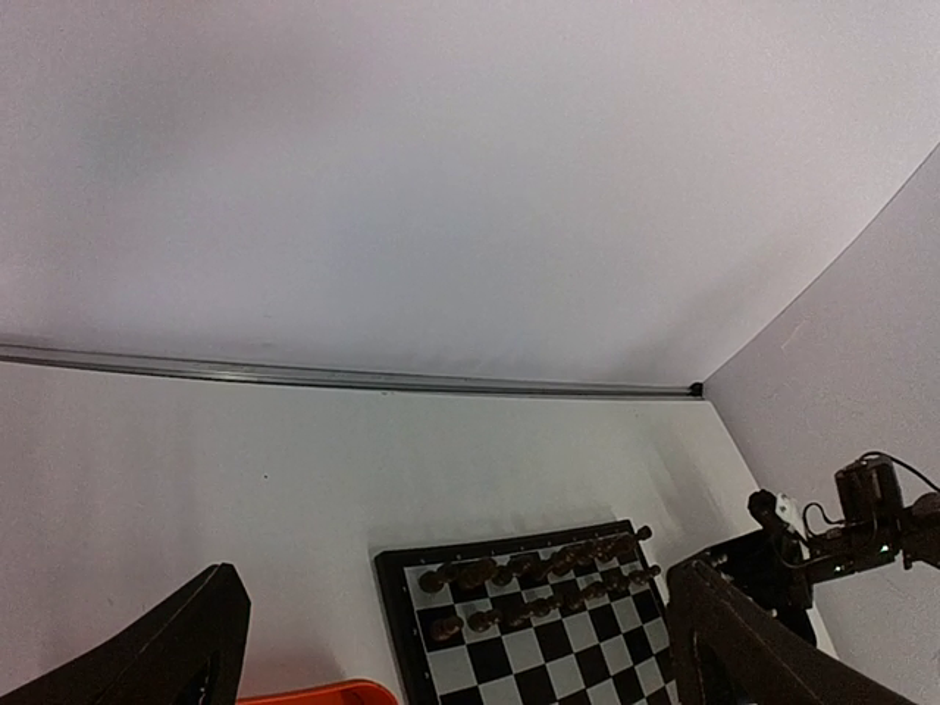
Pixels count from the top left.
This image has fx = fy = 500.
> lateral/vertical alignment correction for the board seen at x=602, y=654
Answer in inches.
4.9 to the right, then 11.8 down
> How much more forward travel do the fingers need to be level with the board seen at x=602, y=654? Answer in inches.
5.8
